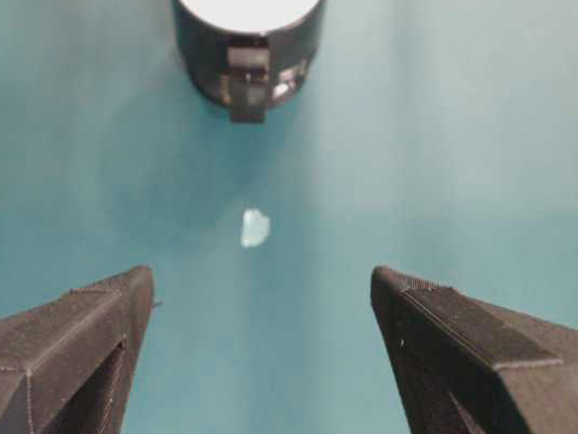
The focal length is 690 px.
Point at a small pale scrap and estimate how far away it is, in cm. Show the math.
Pixel: (255, 223)
Opposite edges: (255, 209), (255, 246)
Size in the image = 246 − 209 = 37 px
Real size ≈ 1.8 cm
Depth = focal length × real size / size in the image = 690 × 1.8 / 37 = 33.6 cm
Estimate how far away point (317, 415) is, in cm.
29.2
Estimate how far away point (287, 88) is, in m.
0.33
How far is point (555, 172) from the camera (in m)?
0.34
